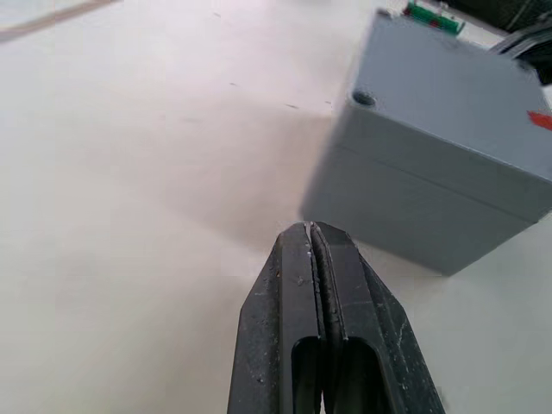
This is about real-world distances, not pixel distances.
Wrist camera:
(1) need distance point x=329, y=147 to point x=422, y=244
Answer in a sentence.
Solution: That's roughly 0.054 m.
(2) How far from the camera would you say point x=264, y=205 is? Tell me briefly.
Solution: Roughly 0.139 m.
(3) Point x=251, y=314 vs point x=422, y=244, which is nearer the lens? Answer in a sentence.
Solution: That's point x=251, y=314.
